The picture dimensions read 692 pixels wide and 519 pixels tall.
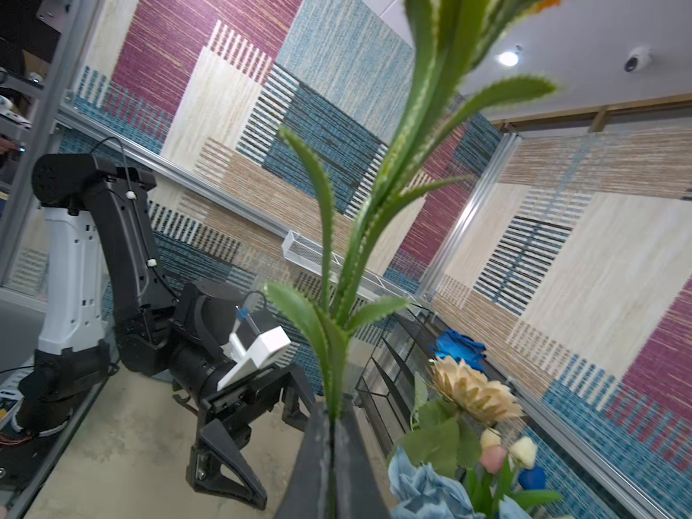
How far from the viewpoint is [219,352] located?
0.343 metres

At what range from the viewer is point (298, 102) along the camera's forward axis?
2.324 feet

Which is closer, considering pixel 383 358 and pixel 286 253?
pixel 286 253

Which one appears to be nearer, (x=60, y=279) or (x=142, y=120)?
(x=60, y=279)

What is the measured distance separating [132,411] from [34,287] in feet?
1.290

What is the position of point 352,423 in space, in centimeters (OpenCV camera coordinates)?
(0.2, 4.3, 8.4)

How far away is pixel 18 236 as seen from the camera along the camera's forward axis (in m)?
0.598

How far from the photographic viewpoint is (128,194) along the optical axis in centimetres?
38.7

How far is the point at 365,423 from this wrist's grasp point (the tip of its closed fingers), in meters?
0.933

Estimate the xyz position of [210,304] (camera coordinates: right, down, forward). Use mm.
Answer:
(-160, 49, 334)

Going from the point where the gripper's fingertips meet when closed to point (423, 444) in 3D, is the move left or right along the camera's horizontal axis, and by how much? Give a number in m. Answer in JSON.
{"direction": "right", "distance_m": 0.079}

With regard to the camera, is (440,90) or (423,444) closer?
(440,90)

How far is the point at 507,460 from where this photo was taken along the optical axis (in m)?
0.470

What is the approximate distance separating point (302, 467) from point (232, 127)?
750mm

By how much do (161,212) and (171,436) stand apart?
1.522 ft

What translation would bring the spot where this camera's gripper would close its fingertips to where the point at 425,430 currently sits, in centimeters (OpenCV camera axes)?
(8.1, 10.3, 19.0)

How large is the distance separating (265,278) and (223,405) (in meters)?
0.543

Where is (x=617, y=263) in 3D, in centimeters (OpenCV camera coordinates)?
(50.8, 0.6, 57.7)

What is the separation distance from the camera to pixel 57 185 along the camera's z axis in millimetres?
374

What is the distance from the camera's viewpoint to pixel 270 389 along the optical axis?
0.334m

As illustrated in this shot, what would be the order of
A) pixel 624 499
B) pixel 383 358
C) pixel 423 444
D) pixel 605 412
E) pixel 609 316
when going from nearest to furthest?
pixel 423 444, pixel 624 499, pixel 605 412, pixel 609 316, pixel 383 358

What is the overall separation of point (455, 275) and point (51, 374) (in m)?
0.916

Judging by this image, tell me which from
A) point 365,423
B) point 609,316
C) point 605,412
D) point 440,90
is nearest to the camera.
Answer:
point 440,90

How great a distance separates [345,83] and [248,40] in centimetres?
24.0

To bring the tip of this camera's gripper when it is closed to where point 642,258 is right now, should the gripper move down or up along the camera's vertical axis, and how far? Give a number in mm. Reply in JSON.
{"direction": "up", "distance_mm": 52}

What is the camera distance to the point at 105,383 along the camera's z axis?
0.559 metres

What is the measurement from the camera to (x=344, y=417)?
3.36 inches
